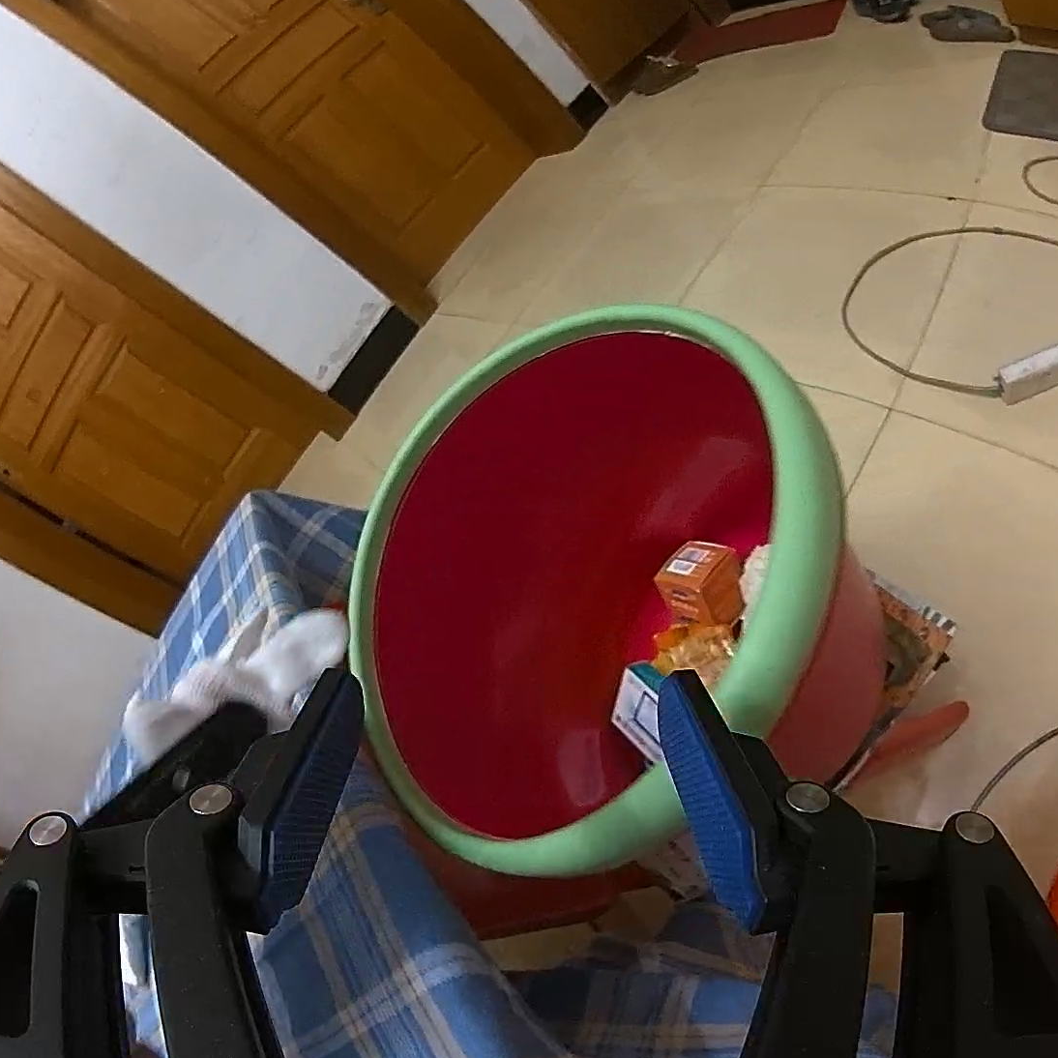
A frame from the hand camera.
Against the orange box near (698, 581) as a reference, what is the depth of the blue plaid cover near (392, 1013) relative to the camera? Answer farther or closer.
Closer
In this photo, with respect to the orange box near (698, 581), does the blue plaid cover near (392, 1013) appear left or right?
Left
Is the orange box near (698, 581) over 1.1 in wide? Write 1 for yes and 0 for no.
1
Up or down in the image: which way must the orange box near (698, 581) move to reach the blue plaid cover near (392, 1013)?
Down
